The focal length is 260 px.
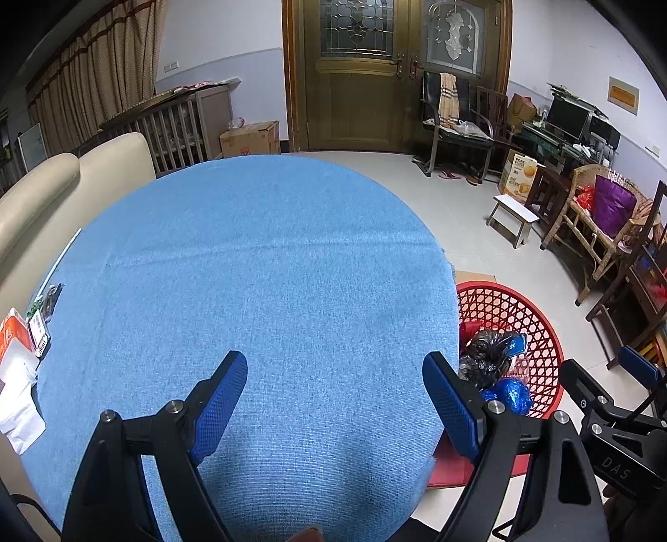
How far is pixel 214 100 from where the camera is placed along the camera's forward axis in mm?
1571

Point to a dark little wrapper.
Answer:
(50,300)

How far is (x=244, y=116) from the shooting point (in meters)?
2.045

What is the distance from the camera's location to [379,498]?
0.469ft

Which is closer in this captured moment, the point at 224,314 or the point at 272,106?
the point at 224,314

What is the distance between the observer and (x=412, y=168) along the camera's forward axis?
212.5cm

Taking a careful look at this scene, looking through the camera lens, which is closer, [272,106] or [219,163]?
[219,163]

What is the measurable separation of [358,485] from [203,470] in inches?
5.00

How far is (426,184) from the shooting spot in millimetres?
1883

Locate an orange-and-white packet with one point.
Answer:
[15,329]

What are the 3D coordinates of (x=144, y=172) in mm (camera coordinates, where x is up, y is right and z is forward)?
(434, -715, 720)

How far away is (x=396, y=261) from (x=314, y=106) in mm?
2454

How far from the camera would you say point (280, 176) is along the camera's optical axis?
0.513 meters

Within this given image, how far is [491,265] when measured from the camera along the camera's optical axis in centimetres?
123.9

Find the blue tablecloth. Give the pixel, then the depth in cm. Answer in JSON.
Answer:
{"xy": [267, 267], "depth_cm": 31.5}

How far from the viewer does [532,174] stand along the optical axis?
5.120 ft

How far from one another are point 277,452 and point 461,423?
0.160m

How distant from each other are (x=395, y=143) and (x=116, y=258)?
2.684m

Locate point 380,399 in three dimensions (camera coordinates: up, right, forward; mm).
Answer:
(-97, 43, 202)

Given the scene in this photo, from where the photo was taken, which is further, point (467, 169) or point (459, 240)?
point (467, 169)
